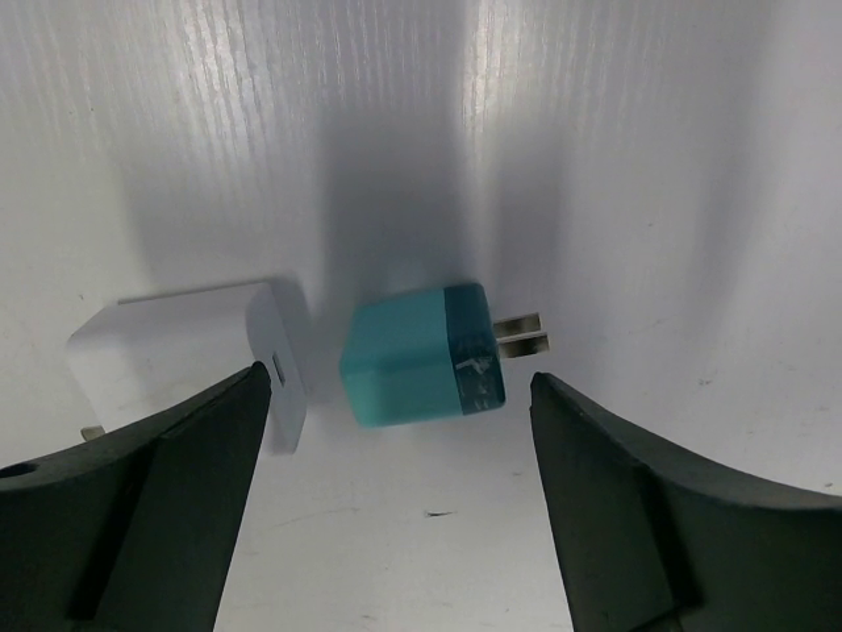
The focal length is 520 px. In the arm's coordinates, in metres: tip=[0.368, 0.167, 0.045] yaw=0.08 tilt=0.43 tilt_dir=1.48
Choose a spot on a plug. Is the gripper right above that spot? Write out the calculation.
Plug: pixel (421, 353)
Going straight down, the gripper lands at: (398, 380)
Gap right in the picture ≈ 0.007 m
Gap up in the picture ≈ 0.010 m
Picture right, in the arm's axes = (cos(yaw), sin(yaw)) = (cos(0.08), sin(0.08)) = (0.997, 0.080)
Picture up, in the arm's axes = (-sin(yaw), cos(yaw)) = (-0.080, 0.997)
Move = gap right · picture right + gap up · picture up = 0.007 · (0.997, 0.080) + 0.010 · (-0.080, 0.997) = (0.006, 0.011) m
Target = tip + move = (0.368, 0.167) + (0.006, 0.011) = (0.374, 0.178) m
Distance to move = √(0.006² + 0.011²) = 0.013 m
Lined up (within 0.02 m)? 0.013 < 0.02, so yes
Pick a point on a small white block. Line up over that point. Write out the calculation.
Small white block: pixel (184, 362)
Going straight down, the gripper lands at: (398, 380)
Gap right in the picture ≈ -0.062 m
Gap up in the picture ≈ 0.004 m
Picture right, in the arm's axes = (cos(yaw), sin(yaw)) = (cos(0.08), sin(0.08)) = (0.997, 0.080)
Picture up, in the arm's axes = (-sin(yaw), cos(yaw)) = (-0.080, 0.997)
Move = gap right · picture right + gap up · picture up = -0.062 · (0.997, 0.080) + 0.004 · (-0.080, 0.997) = (-0.062, -0.001) m
Target = tip + move = (0.368, 0.167) + (-0.062, -0.001) = (0.306, 0.166) m
Distance to move = √((-0.062)² + (-0.001)²) = 0.062 m
Lined up already (within 0.02 m)? 0.062 ≥ 0.02, so no
